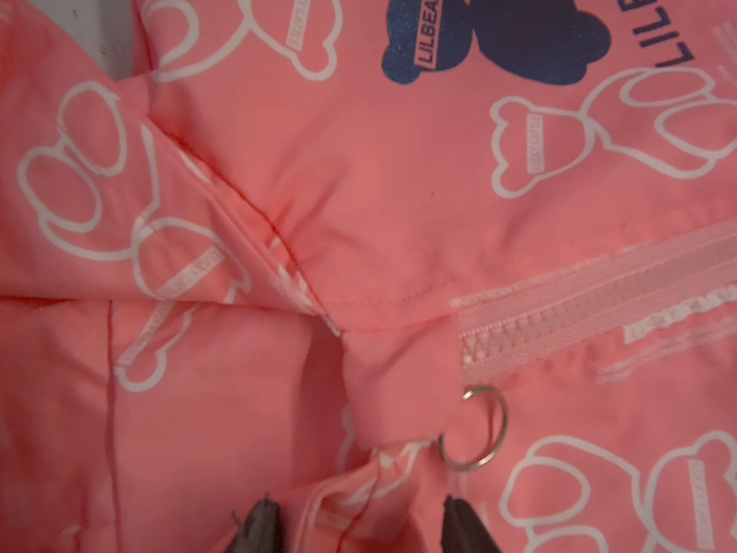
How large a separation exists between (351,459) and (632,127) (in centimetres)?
11.5

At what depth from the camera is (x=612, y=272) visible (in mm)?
111

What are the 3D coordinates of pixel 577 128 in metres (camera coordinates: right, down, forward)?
(0.060, -0.039, 0.122)

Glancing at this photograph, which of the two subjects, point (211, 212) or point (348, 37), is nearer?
point (211, 212)

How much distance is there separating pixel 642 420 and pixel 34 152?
0.173 metres

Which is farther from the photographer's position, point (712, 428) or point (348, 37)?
point (348, 37)

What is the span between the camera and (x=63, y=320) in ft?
0.386

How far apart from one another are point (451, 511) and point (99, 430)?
9.1 cm

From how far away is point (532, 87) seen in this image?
0.129 metres

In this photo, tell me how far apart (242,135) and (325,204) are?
0.028m

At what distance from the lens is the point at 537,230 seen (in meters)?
0.113

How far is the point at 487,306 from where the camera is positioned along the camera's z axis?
0.362 feet

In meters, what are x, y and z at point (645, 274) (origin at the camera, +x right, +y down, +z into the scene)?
(0.072, 0.000, 0.111)

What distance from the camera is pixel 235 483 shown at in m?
0.109

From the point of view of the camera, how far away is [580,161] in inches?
4.65

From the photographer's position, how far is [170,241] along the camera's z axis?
4.42 inches
